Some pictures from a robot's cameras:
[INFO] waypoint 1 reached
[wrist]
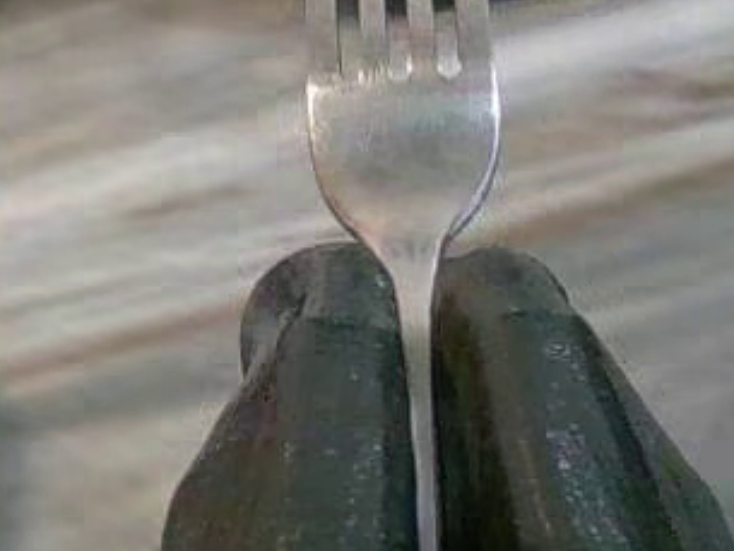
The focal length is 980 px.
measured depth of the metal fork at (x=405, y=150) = 11.3 cm
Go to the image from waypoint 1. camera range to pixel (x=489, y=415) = 7.0 cm
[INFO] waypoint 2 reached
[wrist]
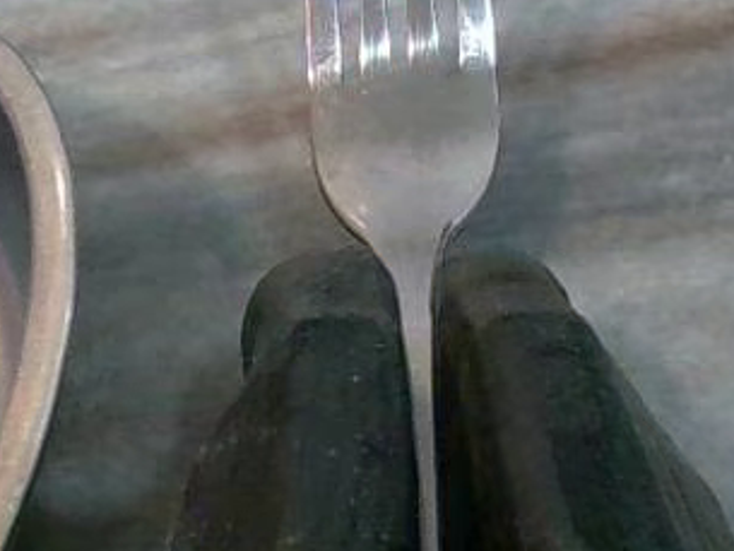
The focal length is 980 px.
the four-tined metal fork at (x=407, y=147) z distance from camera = 12.3 cm
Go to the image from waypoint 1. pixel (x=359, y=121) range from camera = 11.6 cm
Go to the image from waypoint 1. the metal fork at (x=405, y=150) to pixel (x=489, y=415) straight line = 5.0 cm
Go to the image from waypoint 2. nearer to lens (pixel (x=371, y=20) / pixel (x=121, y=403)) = pixel (x=121, y=403)
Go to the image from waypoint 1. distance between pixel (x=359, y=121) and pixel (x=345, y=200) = 1.0 cm
